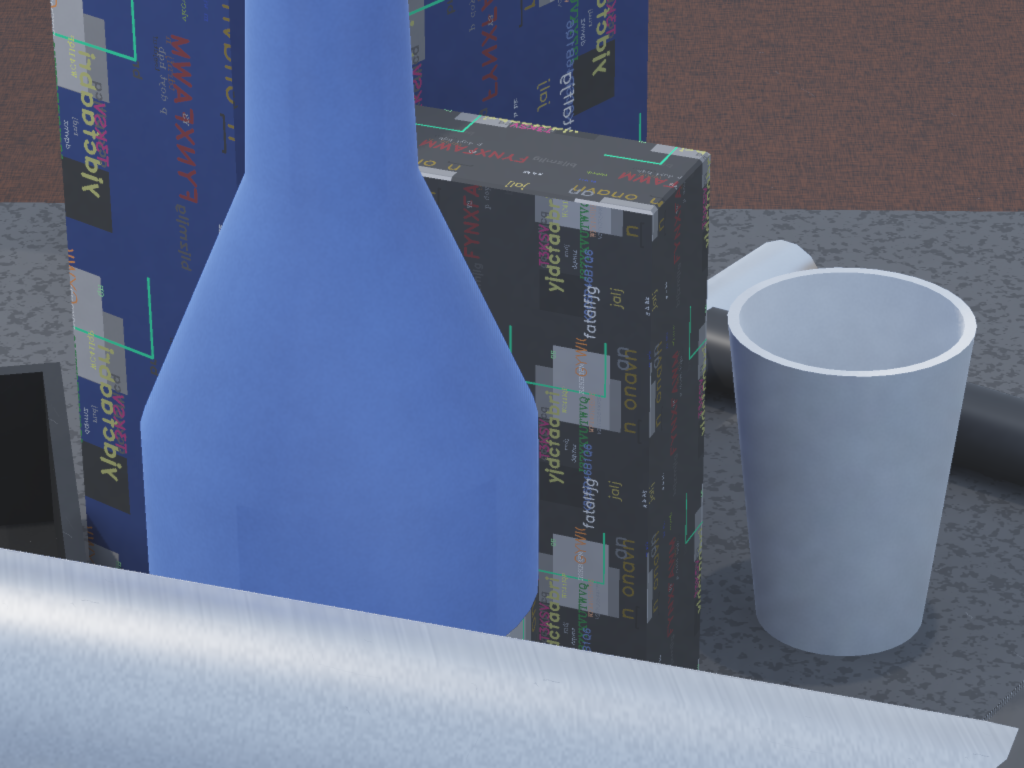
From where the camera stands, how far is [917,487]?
92.1 centimetres

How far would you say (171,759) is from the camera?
0.539 meters

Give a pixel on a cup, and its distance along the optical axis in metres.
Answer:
(846,448), 0.908 metres

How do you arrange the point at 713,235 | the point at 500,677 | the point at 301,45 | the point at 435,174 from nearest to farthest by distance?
the point at 500,677 < the point at 301,45 < the point at 435,174 < the point at 713,235

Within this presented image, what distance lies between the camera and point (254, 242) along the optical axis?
637 millimetres

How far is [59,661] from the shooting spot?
536mm

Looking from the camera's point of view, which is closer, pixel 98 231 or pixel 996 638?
pixel 98 231

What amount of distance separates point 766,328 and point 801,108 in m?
2.401

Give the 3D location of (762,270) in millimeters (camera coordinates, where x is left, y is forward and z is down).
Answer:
(-79, 1102, -36)

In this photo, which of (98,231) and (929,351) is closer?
(98,231)

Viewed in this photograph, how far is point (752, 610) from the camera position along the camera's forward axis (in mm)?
966

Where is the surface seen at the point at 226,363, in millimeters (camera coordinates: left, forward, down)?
(52, 640, -4)

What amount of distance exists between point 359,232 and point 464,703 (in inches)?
4.36

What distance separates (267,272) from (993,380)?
1.626 ft

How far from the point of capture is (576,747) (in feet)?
1.832

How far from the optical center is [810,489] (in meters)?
0.918

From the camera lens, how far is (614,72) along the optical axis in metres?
0.944

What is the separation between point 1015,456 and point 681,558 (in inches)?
7.27
